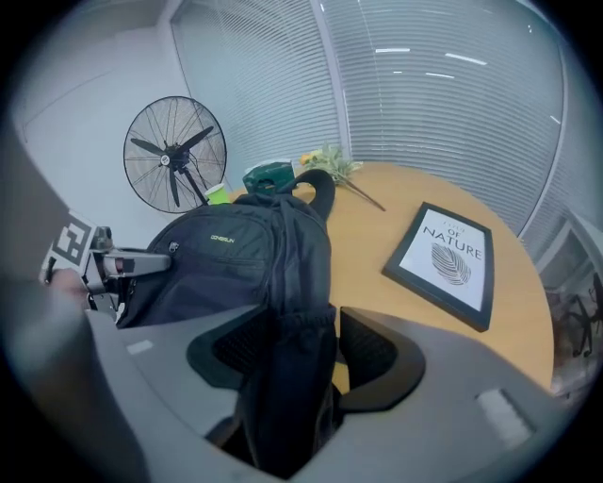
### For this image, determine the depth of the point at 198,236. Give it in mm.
approximately 206 mm

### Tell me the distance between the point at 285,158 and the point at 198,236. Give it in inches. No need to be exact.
approximately 29 in

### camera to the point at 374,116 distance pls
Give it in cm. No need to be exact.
approximately 44 cm

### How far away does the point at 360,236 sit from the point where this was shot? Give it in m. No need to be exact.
approximately 0.23 m

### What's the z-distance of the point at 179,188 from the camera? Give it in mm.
approximately 797 mm

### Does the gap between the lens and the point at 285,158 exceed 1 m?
nope

